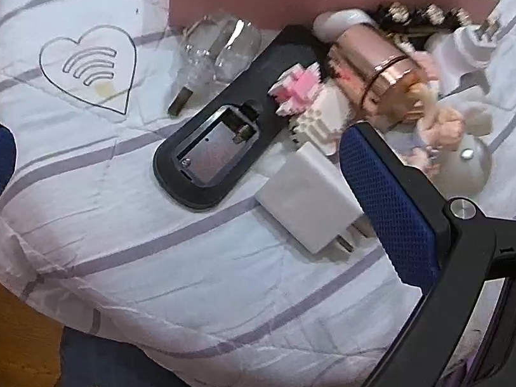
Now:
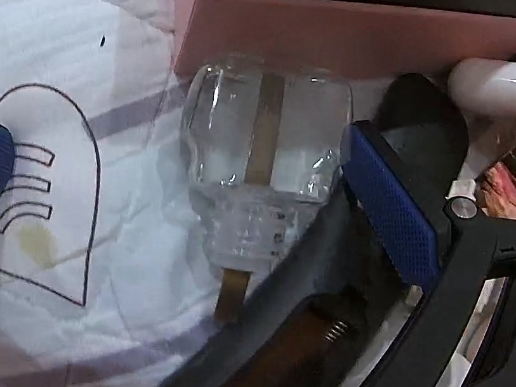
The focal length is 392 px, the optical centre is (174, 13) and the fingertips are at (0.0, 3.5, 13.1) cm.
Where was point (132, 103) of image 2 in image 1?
[150, 33]
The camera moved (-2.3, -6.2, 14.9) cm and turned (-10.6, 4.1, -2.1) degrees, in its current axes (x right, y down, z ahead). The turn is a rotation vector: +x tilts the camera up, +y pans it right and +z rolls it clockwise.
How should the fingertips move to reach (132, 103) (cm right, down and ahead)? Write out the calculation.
Match in image 1: (150, 33)
Lens distortion: small
Without the rotation = (150, 33) rotated by (10.6, -4.1, 2.1) degrees = (122, -41)
Disparity in y = -41 - 103 = -144 px
Pixels from centre = -41 - 13 = -54 px
Depth = (focal length * move down - pixels from centre * move ahead) / disparity = (392 * (-6.2) - (-54) * 14.9) / (-144) = (-2430.4 - (-804.6)) / (-144) = -1625.8 / (-144) = 11.3 cm
Right of the camera = (x - centre x) * depth / focal length = (132 - 174) * 11.3 / 392 = -1.2 cm
Down from the camera = (y - centre y) * depth / focal length = (103 - 13) * 11.3 / 392 = 2.6 cm
Offset = (right, down, depth) - fingertips = (-1.2, 2.6, 11.3) - (0.0, 3.5, 13.1) = (-1.2, -0.9, -1.8) cm
Is that point where the fingertips would close? maybe
